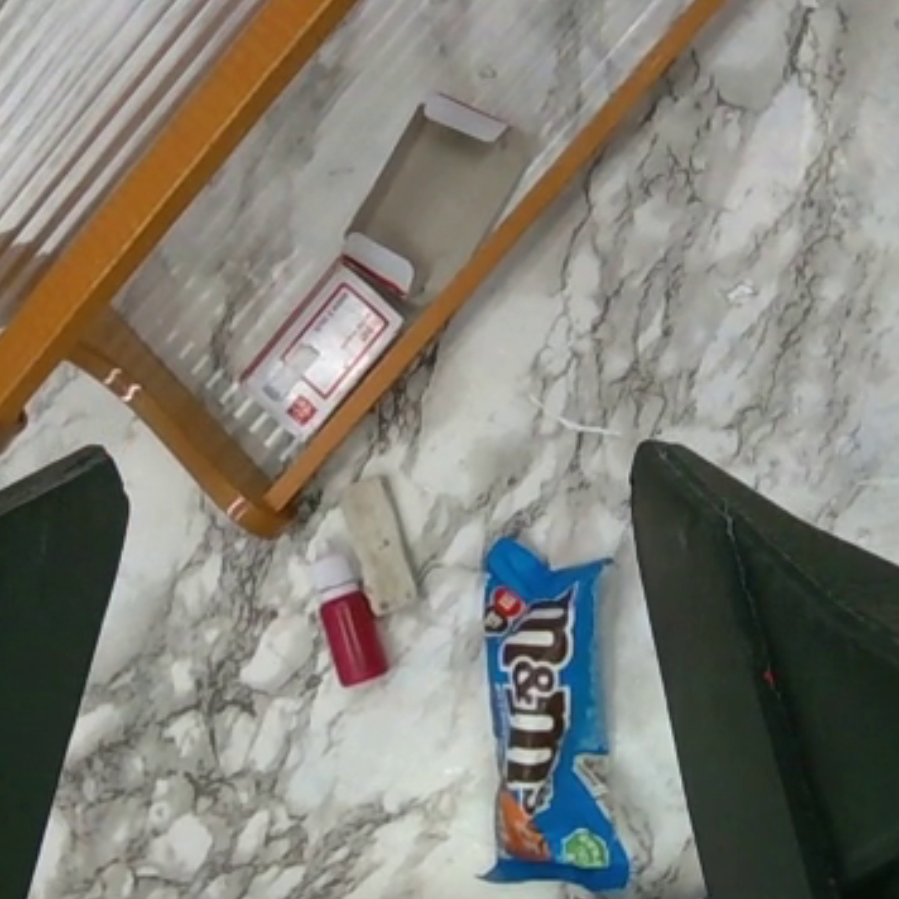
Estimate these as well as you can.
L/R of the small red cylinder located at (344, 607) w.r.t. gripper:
Left.
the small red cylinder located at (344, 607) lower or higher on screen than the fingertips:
Lower.
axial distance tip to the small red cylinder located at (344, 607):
9 centimeters.
